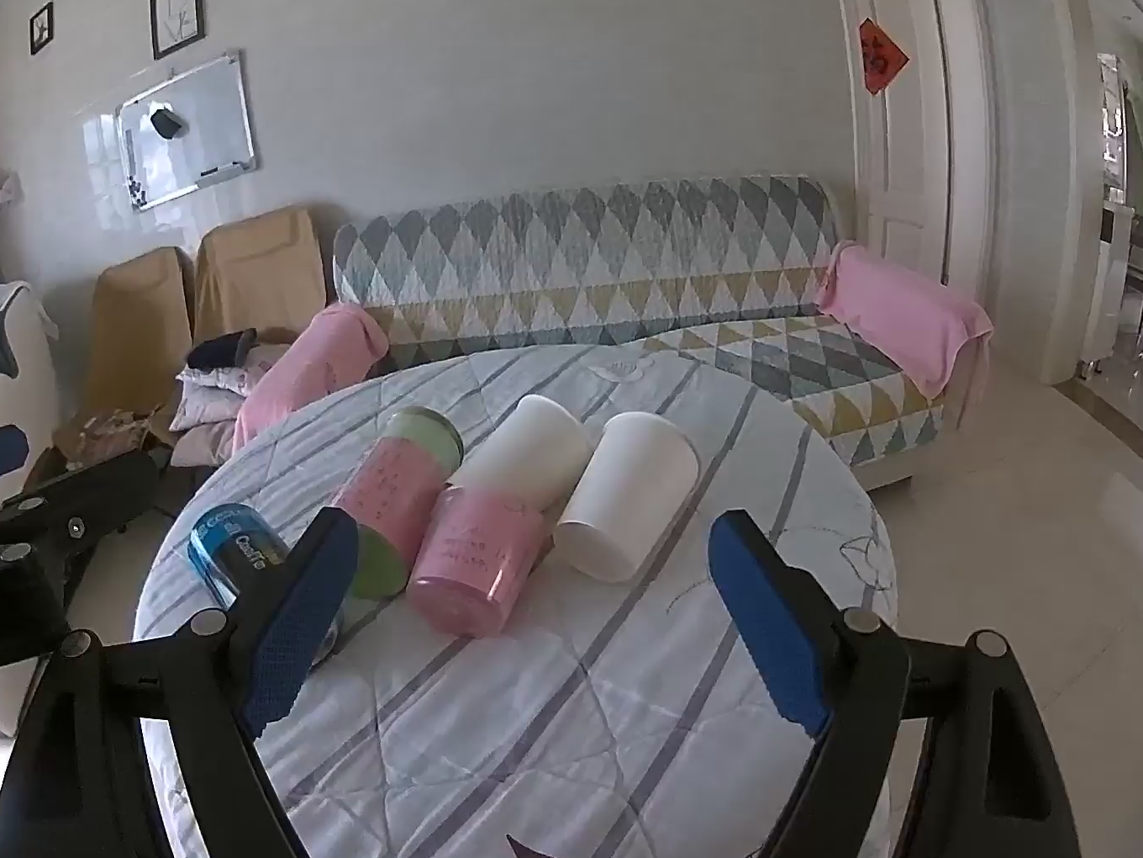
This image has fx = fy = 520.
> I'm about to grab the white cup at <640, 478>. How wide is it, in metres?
About 0.058 m.
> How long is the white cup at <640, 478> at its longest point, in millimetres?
About 103 mm.
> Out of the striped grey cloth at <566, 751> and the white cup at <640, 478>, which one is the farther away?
The white cup.
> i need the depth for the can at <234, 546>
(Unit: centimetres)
About 25.7 cm.
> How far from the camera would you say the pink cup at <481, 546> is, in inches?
About 10.2 in.
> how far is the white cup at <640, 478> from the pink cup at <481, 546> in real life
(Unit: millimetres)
About 97 mm.
